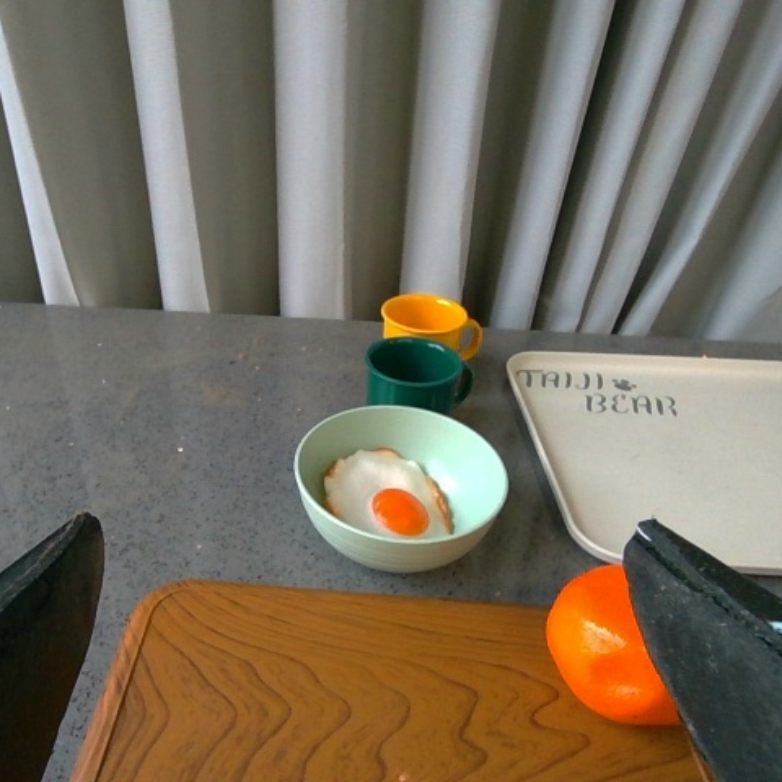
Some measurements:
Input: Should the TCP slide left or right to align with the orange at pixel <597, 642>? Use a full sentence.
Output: The lateral correction needed for the orange at pixel <597, 642> is to the right.
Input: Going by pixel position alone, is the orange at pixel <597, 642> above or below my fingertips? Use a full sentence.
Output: In the frame, the orange at pixel <597, 642> is below the fingertips.
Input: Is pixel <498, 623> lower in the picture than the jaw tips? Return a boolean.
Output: True.
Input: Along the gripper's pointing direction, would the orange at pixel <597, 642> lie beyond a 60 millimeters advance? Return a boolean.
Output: True
